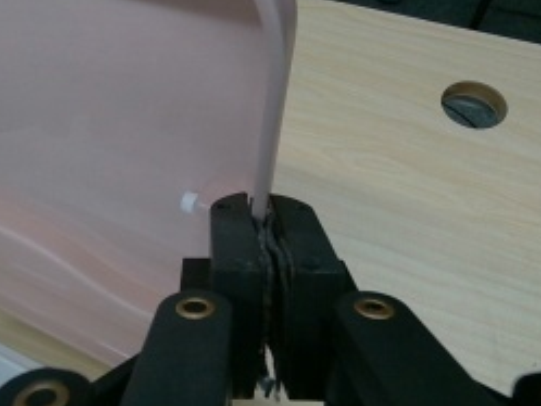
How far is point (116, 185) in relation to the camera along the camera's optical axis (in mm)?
169

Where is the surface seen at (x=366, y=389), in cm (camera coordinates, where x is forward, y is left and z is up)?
(6.2, -1.2, -2.4)

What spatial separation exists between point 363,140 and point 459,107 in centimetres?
9.0

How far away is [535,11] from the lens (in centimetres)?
131.0

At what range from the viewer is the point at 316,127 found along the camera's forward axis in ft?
1.267

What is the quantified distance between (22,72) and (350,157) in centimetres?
25.9

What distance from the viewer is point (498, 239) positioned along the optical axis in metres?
0.338

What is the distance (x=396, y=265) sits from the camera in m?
0.329

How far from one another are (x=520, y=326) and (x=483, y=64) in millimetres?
222

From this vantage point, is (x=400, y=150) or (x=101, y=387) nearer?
(x=101, y=387)

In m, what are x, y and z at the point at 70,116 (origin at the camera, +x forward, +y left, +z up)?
(0.162, 0.072, 0.031)

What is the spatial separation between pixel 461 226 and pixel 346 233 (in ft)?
0.258

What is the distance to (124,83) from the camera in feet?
0.477

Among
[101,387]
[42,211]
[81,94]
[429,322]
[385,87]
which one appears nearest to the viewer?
[101,387]

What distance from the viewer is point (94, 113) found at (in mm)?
159

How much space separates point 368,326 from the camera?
69mm

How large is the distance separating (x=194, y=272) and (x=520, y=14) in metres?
1.478

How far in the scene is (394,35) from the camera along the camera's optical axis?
0.435 meters

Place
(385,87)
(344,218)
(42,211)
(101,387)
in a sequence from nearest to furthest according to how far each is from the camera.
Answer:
(101,387) < (42,211) < (344,218) < (385,87)

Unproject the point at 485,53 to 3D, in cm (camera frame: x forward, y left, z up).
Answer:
(42.3, -18.1, 12.7)

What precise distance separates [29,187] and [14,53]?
0.054 meters

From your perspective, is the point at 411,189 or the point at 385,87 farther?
the point at 385,87

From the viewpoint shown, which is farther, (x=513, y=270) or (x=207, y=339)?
(x=513, y=270)
